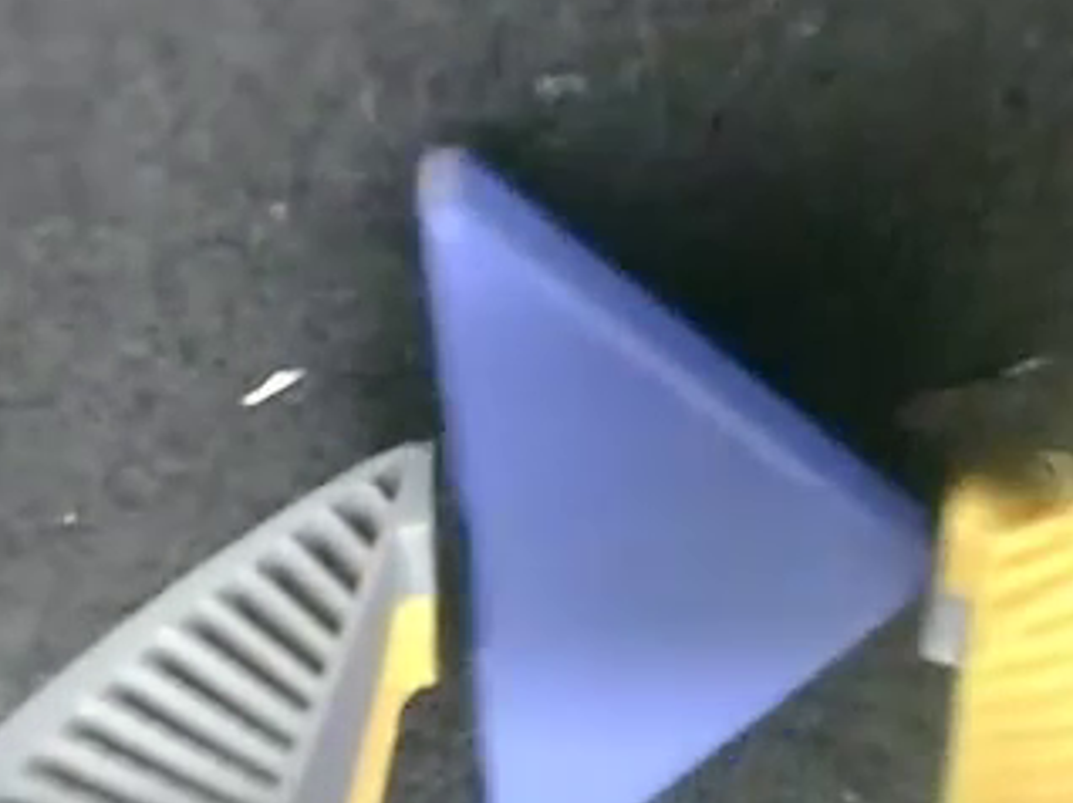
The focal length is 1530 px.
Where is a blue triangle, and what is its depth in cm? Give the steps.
Pixel: (619, 541)
Edges: (465, 526), (877, 478)
Span in pixels = sqrt((877 - 465)**2 + (526 - 478)**2) = 415 px
True span ~ 2.9 cm
Distance = focal length * true span / span in pixels = 1530 * 2.9 / 415 = 10.7 cm
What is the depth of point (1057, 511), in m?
0.11
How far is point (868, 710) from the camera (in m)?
0.12
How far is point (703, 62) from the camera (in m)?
0.09
